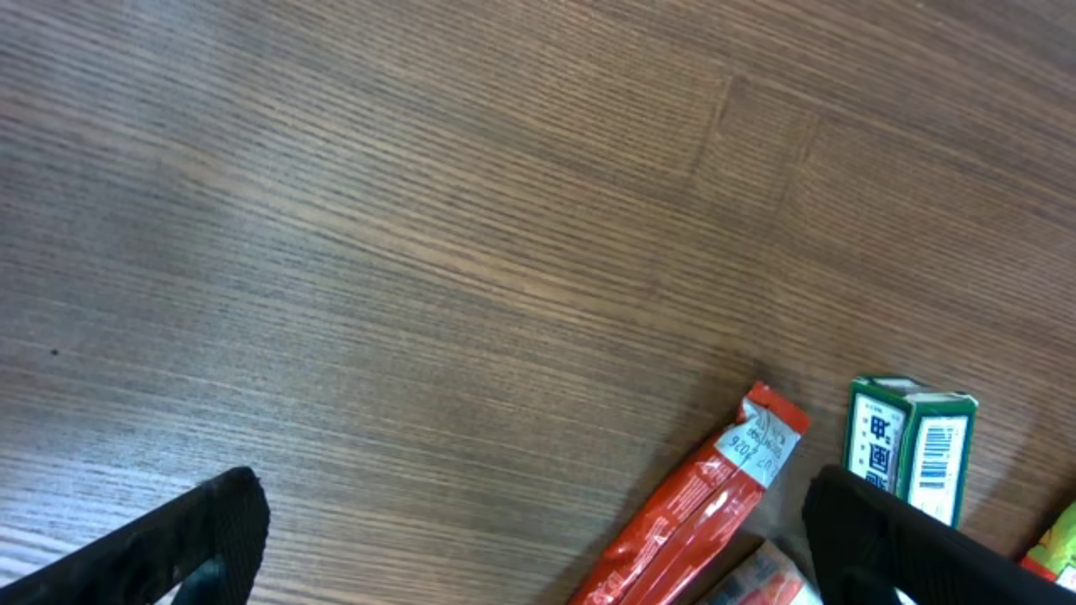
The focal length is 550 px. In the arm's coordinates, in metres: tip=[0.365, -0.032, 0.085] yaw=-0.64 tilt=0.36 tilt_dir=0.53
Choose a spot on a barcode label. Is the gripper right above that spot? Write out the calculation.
Barcode label: pixel (938, 444)
Spot straight below the gripper: (496, 366)
Offset right in the picture ≈ 0.151 m
Offset up in the picture ≈ -0.025 m
Picture right, in the arm's axes = (cos(yaw), sin(yaw)) = (cos(-0.64), sin(-0.64)) = (0.802, -0.597)
Picture up, in the arm's axes = (-sin(yaw), cos(yaw)) = (0.597, 0.802)
Move = offset right · picture right + offset up · picture up = 0.151 · (0.802, -0.597) + (-0.025) · (0.597, 0.802) = (0.106, -0.110) m
New position = tip + move = (0.365, -0.032) + (0.106, -0.110) = (0.471, -0.142) m
Length of the move = √(0.106² + (-0.110)²) = 0.153 m
Lined up (within 0.02 m)? 0.153 ≥ 0.02, so no
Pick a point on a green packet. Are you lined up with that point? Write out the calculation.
Green packet: pixel (910, 419)
Spot straight below the gripper: (496, 366)
Offset right in the picture ≈ 0.141 m
Offset up in the picture ≈ -0.016 m
Picture right, in the arm's axes = (cos(yaw), sin(yaw)) = (cos(-0.64), sin(-0.64)) = (0.802, -0.597)
Picture up, in the arm's axes = (-sin(yaw), cos(yaw)) = (0.597, 0.802)
Move = offset right · picture right + offset up · picture up = 0.141 · (0.802, -0.597) + (-0.016) · (0.597, 0.802) = (0.104, -0.097) m
New position = tip + move = (0.365, -0.032) + (0.104, -0.097) = (0.469, -0.129) m
Length of the move = √(0.104² + (-0.097)²) = 0.142 m
Lined up (within 0.02 m)? 0.142 ≥ 0.02, so no
